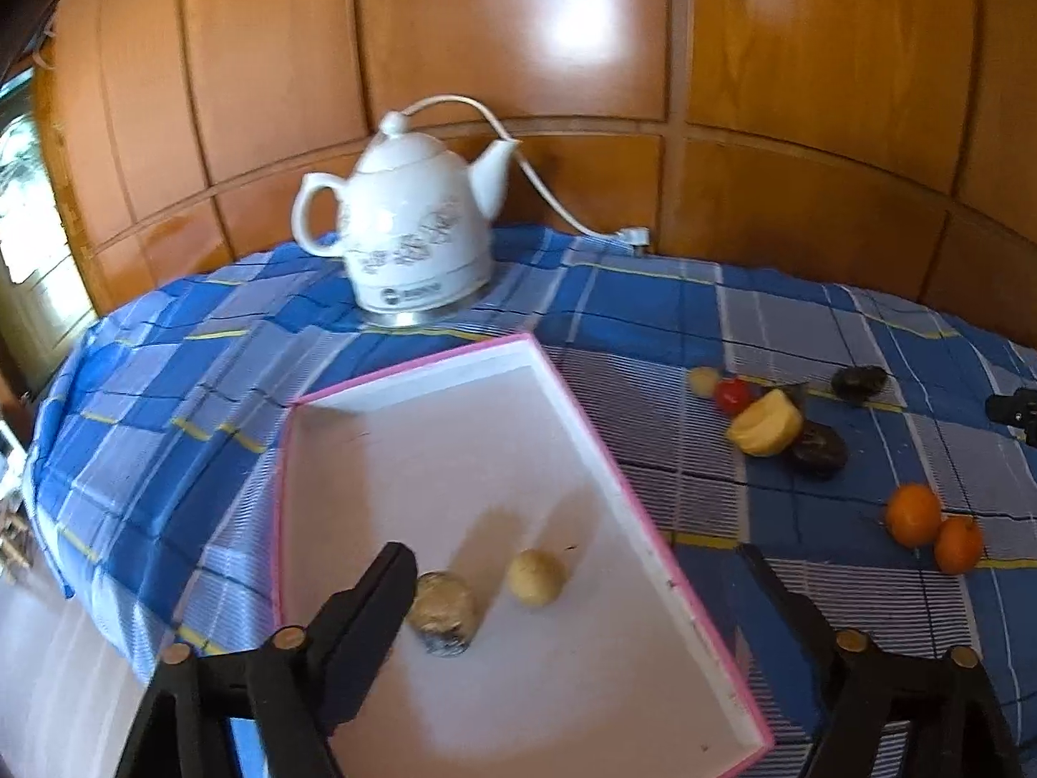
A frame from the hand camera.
Would the small yellow round fruit at (534, 574) take up less of the picture if it were relocated to the white flowered kettle's position?

yes

Would the white flowered kettle need a longer hook than the small yellow round fruit at (534, 574) to pull it in to the camera?

yes

